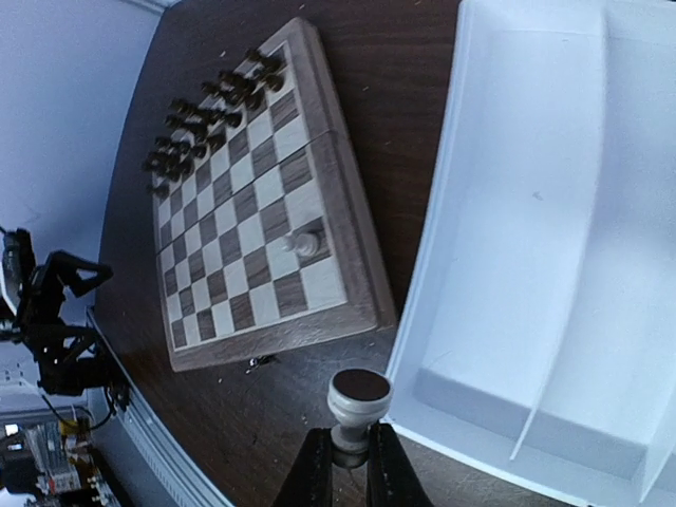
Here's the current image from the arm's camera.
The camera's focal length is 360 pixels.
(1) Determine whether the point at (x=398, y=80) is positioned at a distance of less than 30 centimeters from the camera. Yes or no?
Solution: Yes
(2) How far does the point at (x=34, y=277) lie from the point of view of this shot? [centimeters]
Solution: About 30.3 centimeters
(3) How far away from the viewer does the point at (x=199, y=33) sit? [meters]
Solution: About 0.459 meters
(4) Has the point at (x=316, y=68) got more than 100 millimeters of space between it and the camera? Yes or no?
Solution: Yes
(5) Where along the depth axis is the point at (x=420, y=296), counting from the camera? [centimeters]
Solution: About 19.0 centimeters
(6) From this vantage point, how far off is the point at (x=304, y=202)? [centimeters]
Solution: About 26.0 centimeters
